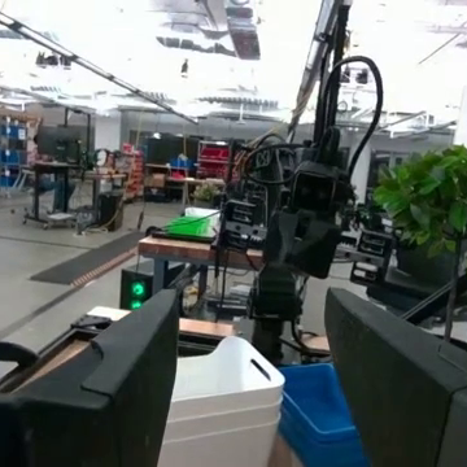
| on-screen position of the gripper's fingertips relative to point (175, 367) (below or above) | above |
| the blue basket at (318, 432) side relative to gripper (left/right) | right |
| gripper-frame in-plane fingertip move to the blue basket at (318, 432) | 0.10 meters to the right, then 0.32 meters down |
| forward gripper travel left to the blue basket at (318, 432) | 0.28 meters |
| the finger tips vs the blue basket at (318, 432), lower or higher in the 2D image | higher |
